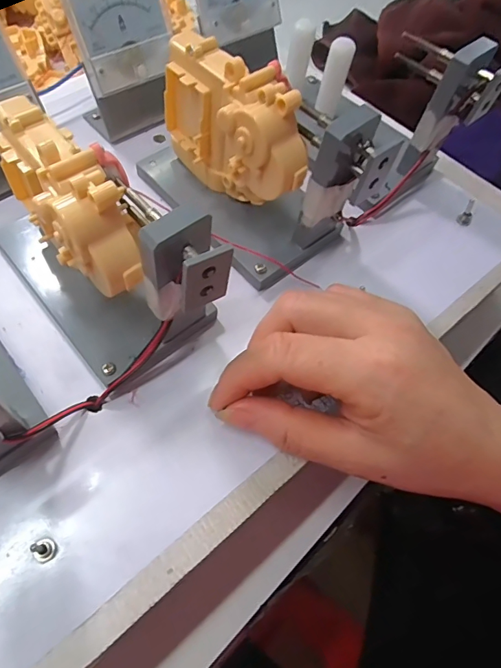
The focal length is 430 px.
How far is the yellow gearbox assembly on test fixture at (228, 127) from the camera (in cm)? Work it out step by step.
Edge pixels: (213, 37), (213, 191)
Actual size ≈ 8.4 cm
Apparent size = 191 - 37 = 154 px
Distance = focal length · actual size / apparent size = 430 · 8.4 / 154 = 23.5 cm
